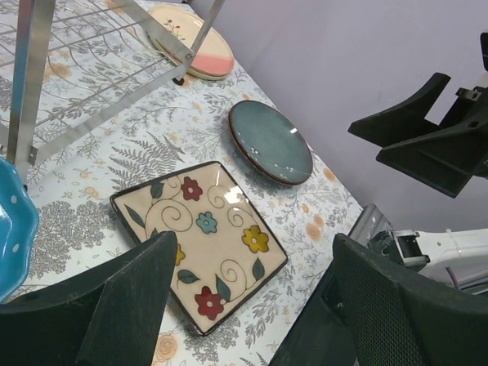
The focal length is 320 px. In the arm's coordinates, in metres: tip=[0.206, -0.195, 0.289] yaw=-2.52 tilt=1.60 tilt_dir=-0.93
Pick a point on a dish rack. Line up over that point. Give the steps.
Dish rack: at (57, 104)
Spot straight below the gripper: (97, 365)
Gap right in the picture ≈ -0.159 m
Gap up in the picture ≈ 0.308 m
Picture right, in the arm's axes = (cos(yaw), sin(yaw)) = (cos(-2.52), sin(-2.52)) = (-0.813, -0.582)
Picture up, in the arm's axes = (-sin(yaw), cos(yaw)) = (0.582, -0.813)
Move = gap right × picture right + gap up × picture up = -0.159 × (-0.813, -0.582) + 0.308 × (0.582, -0.813) = (0.309, -0.158) m
New position = tip + move = (0.206, -0.195) + (0.309, -0.158) = (0.515, -0.353) m
Length of the move = √(0.309² + (-0.158)²) = 0.347 m
Already lined up (within 0.02 m)? 0.347 ≥ 0.02, so no
